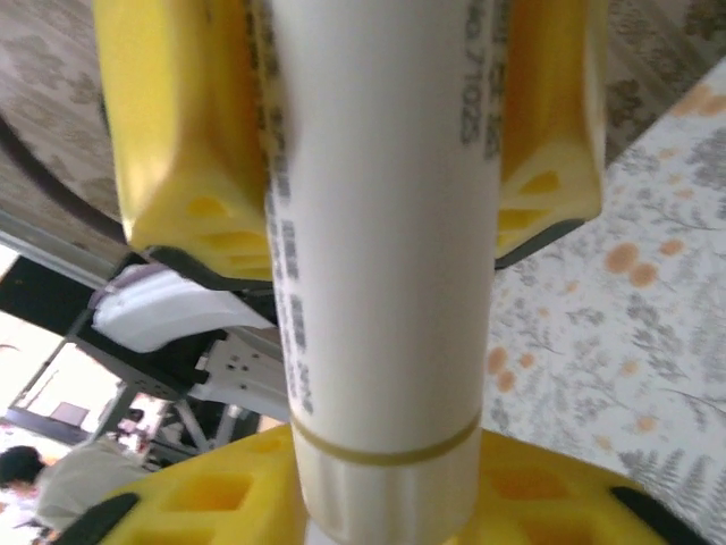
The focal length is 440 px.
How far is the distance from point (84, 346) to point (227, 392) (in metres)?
0.13

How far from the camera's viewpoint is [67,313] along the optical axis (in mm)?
857

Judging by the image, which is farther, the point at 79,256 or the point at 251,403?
the point at 79,256

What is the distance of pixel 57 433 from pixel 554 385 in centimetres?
357.2

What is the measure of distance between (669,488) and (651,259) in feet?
0.76

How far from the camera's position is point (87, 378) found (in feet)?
10.57

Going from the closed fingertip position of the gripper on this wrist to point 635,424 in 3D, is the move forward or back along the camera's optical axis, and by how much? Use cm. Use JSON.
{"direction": "forward", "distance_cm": 31.0}

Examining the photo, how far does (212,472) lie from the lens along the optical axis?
71 mm

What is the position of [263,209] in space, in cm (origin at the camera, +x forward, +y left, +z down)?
(4.6, 1.1, -0.6)

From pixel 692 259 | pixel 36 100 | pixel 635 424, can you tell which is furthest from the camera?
pixel 36 100

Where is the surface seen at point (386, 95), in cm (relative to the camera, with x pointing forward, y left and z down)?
(3.4, -0.2, -1.3)

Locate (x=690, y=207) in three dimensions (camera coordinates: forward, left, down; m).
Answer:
(0.465, -0.344, -0.069)

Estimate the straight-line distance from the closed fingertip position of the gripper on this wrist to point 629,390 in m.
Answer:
0.42

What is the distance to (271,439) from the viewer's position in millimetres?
81

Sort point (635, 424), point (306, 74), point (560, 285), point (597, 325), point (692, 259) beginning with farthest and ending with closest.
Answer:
1. point (560, 285)
2. point (597, 325)
3. point (692, 259)
4. point (635, 424)
5. point (306, 74)

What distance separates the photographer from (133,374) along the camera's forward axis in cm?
38.5

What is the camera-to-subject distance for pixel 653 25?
57.1 cm

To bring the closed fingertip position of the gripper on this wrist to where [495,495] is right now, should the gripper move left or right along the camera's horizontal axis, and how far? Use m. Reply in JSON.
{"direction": "right", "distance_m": 0.017}

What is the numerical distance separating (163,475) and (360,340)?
0.05 m

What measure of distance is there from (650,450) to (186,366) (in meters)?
0.42

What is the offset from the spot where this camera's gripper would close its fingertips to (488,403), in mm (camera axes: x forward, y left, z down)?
(481, -157, 135)

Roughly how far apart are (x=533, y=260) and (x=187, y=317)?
1.616ft

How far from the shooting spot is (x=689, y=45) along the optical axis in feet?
1.92

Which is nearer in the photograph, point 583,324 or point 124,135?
point 124,135

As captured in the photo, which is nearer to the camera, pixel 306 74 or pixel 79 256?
pixel 306 74

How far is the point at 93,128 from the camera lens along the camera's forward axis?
2.092 ft

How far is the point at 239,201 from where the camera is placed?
0.144 ft
